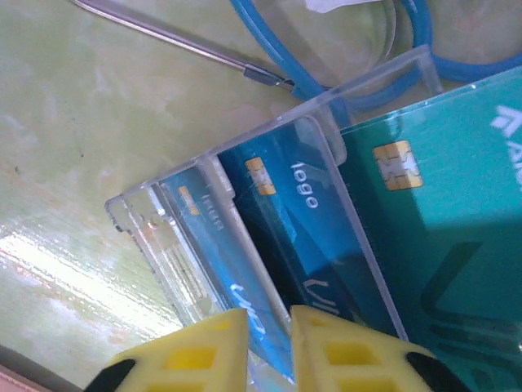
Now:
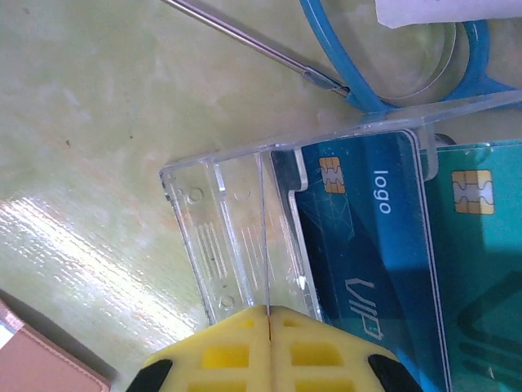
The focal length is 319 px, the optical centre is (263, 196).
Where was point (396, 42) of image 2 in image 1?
[340, 26]
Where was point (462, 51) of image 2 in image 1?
[409, 26]
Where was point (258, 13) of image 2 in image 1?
[193, 14]
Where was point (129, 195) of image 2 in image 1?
[87, 216]
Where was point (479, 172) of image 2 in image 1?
[397, 144]
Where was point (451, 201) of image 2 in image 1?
[380, 180]
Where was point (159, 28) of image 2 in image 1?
[94, 42]
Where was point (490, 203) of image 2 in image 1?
[417, 174]
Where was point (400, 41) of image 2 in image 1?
[343, 24]
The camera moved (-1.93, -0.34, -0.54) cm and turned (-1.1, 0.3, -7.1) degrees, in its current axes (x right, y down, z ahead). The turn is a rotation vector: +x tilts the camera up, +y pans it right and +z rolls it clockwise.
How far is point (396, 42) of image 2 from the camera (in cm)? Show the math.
In image 1: (340, 26)
Lens distortion: small
With the camera's turn undone = (340, 26) rotated by (1.1, -0.3, 7.1) degrees = (360, 29)
Shift in x = 360 − 396 = -36 px
Pixels from centre = 360 − 263 = 97 px
Depth = (focal length × move right − pixels from centre × move ahead) ÷ shift = (319 × (-1.93) − 97 × (-0.54)) ÷ (-36) = (-615.67 − (-52.38)) ÷ (-36) = -563.29 ÷ (-36) = 15.6 cm
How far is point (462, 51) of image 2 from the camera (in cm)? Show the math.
In image 1: (409, 26)
Lens distortion: small
With the camera's turn undone = (409, 26) rotated by (1.1, -0.3, 7.1) degrees = (429, 38)
Shift in x = 429 − 462 = -33 px
Pixels from centre = 429 − 263 = 166 px
Depth = (focal length × move right − pixels from centre × move ahead) ÷ shift = (319 × (-1.93) − 166 × (-0.54)) ÷ (-33) = (-615.67 − (-89.64)) ÷ (-33) = -526.03 ÷ (-33) = 15.9 cm
